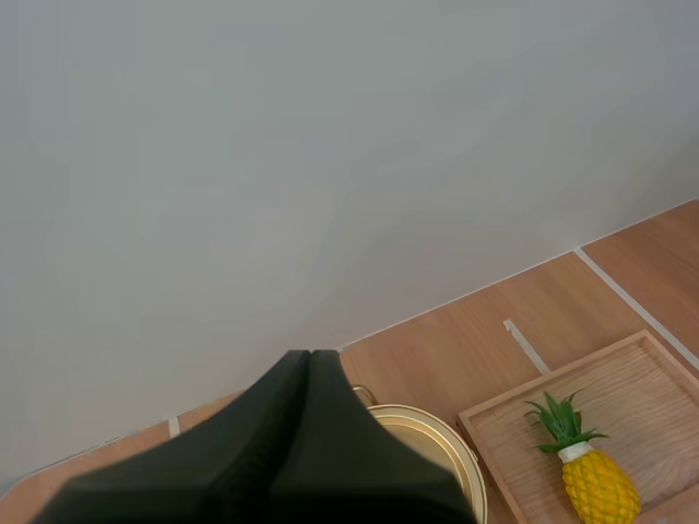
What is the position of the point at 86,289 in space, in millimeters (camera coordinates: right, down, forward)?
(-226, 24, 352)

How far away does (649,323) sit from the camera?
0.558m

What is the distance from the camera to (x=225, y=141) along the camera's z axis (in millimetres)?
305

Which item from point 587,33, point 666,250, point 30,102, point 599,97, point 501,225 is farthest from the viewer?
point 666,250

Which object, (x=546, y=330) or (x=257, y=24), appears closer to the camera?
(x=257, y=24)

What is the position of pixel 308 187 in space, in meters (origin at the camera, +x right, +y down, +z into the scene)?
(-0.042, -0.063, 0.364)

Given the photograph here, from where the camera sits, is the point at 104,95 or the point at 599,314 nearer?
the point at 104,95

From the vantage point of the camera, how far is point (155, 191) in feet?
1.023

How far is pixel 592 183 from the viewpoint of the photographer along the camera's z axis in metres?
0.527

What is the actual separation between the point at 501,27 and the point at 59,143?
0.319 metres

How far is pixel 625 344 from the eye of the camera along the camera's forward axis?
520 mm

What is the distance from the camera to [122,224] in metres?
0.322

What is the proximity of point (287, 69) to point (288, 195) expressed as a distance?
0.108 metres

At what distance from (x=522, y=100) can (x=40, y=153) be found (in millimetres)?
376

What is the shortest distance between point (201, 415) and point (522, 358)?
0.428 m

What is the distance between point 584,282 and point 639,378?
157 millimetres

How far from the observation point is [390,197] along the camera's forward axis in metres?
0.410

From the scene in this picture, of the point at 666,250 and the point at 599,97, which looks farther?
the point at 666,250

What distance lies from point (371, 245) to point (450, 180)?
0.104 meters

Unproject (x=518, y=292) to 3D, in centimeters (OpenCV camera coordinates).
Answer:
(23.5, 4.6, 62.0)

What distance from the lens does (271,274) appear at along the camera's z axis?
0.426 metres

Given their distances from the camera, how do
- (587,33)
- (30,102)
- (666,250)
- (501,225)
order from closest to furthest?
(30,102) < (587,33) < (501,225) < (666,250)

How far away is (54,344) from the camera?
1.248 feet
